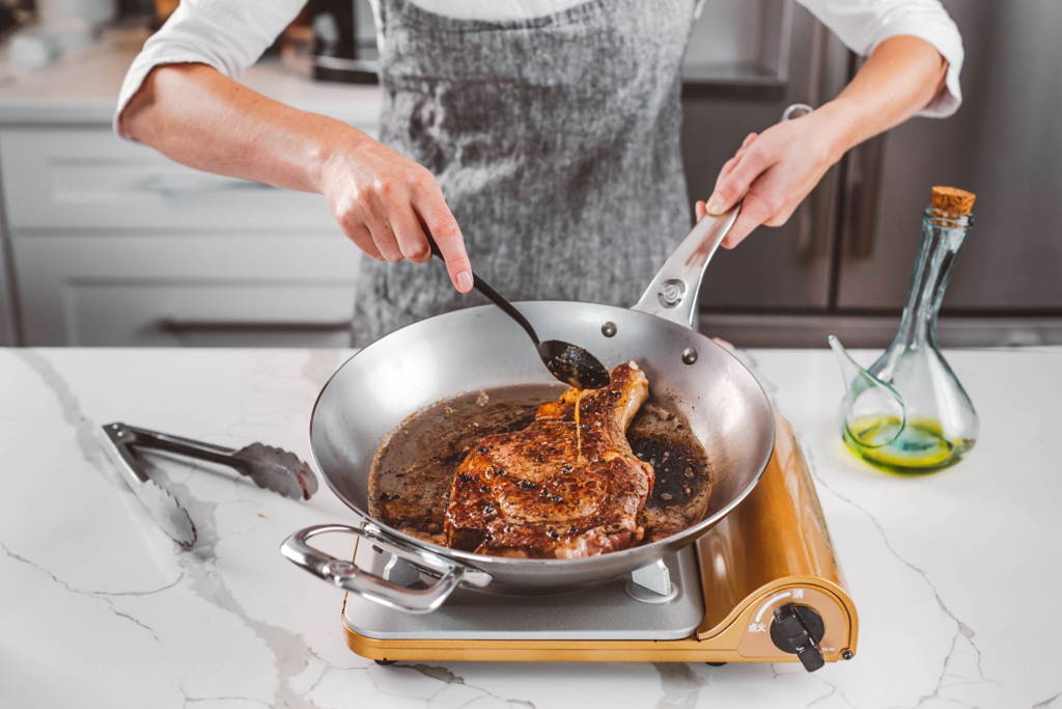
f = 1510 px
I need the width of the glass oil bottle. 9.6 centimeters
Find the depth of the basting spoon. 111.6 centimeters
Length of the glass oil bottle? 21.6 centimeters
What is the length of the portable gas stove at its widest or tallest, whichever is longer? 30.6 centimeters
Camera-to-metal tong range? 110.7 centimeters
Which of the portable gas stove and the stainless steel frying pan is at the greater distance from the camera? the stainless steel frying pan
